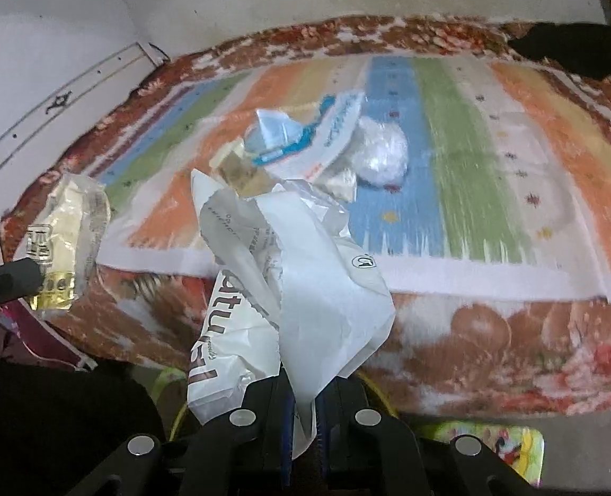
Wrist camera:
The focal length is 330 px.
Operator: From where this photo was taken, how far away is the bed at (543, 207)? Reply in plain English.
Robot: Maybe 0.330m.
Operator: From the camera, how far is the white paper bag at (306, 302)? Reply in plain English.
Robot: About 0.097m from the camera.
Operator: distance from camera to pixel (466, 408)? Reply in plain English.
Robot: I'd say 0.452m.
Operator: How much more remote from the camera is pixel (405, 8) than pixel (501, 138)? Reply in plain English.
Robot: By about 0.545m.
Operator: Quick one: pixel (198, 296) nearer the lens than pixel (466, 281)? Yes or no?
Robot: No.
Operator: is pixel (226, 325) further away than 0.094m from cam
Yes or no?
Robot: Yes.
